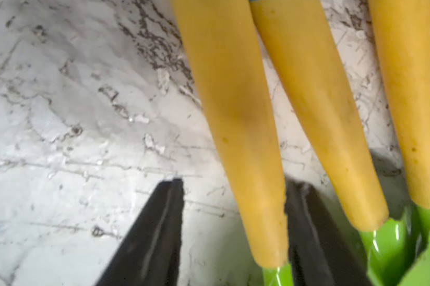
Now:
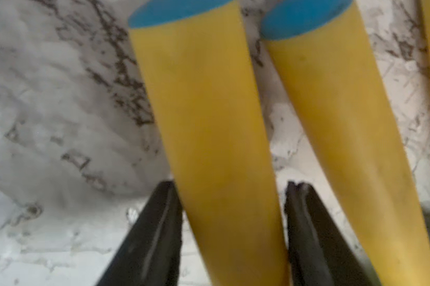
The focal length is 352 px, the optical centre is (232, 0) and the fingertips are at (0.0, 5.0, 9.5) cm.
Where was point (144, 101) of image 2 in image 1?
[159, 49]
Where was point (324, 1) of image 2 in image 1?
out of view
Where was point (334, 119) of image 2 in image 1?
[295, 56]
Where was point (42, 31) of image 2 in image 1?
out of view
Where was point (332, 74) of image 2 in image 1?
[293, 23]
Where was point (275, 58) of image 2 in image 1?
[254, 12]
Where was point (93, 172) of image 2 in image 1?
[120, 103]
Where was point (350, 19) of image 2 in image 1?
out of view
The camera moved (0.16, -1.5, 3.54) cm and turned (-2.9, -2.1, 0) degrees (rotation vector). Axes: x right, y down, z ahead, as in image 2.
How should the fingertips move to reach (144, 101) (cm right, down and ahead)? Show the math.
In image 1: (159, 49)
Lens distortion: small
Corrected for the turn = (159, 49) rotated by (2.9, 2.1, 0) degrees = (173, 31)
Disparity in y = 31 − 101 = -70 px
Pixels from centre = 31 − 0 = 31 px
Depth = (focal length × move down − pixels from centre × move ahead) / disparity = (352 × (-1.5) − 31 × 3.54) / (-70) = (-528 − 109.74) / (-70) = -637.74 / (-70) = 9.1 cm
Right of the camera ≈ -2.3 cm
Down from the camera ≈ 2.4 cm
Offset = (right, down, depth) − fingertips = (-2.3, 2.4, 9.1) − (0.0, 5.0, 9.5) = (-2.3, -2.6, -0.4) cm
Between the fingers? no
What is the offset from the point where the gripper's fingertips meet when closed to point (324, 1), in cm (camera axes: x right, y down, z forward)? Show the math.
In image 1: out of view, so can't triangulate
Depth by eye ≈ 8.5 cm
Right of the camera = (x − centre x) × depth / focal length = (324 − 232) × 8.5 / 352 = 2.2 cm
Down from the camera = (y − centre y) × depth / focal length = (1 − 0) × 8.5 / 352 = 0.0 cm
Offset = (right, down, depth) − fingertips = (2.2, 0.0, 8.5) − (0.0, 5.0, 9.5) = (2.2, -5.0, -1.0) cm
Between the fingers? no
